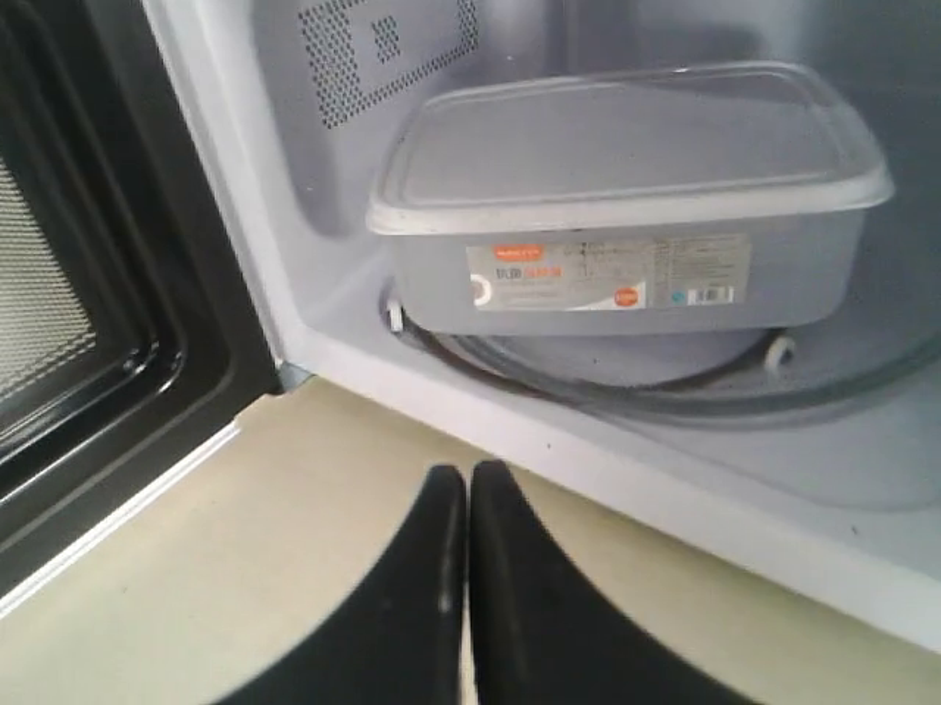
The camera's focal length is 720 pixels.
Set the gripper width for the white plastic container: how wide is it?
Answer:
18 cm.
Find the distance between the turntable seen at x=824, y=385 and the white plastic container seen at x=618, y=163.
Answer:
11 cm.
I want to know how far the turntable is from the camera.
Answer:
27 cm.
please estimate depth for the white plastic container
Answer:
27 cm.
